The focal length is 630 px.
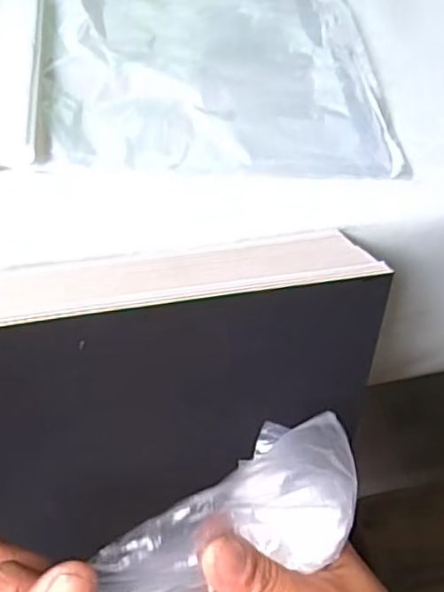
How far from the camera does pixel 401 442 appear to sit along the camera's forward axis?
3.970 ft

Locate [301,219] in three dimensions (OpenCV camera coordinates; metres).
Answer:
(0.040, -0.039, 0.323)

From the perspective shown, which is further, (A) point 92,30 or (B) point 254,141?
(A) point 92,30

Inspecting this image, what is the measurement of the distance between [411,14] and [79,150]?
0.294 meters

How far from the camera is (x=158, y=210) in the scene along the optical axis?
312 mm

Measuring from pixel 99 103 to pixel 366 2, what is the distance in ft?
0.801

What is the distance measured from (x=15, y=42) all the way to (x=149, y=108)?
95 mm

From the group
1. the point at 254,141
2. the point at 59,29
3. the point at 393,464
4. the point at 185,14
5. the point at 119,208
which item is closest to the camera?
the point at 119,208

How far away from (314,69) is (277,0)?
0.315 ft

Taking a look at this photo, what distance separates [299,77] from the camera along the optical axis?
1.305ft

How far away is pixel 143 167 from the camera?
32.6cm

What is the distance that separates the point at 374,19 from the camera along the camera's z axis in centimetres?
46.4

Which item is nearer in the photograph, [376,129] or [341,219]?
[341,219]

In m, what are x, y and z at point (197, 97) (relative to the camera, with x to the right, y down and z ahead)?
(-0.015, -0.117, 0.372)

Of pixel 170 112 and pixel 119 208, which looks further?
pixel 170 112

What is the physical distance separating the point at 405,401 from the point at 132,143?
0.983m

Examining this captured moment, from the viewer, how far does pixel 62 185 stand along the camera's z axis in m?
0.311

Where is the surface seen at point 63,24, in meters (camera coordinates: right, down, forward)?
(-0.102, -0.175, 0.401)

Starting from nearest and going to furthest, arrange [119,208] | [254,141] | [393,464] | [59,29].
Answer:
[119,208] < [254,141] < [59,29] < [393,464]

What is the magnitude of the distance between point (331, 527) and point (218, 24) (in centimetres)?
34.1

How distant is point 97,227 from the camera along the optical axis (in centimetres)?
30.4

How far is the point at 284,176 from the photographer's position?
33.5 cm

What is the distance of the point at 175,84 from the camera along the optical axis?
379 mm
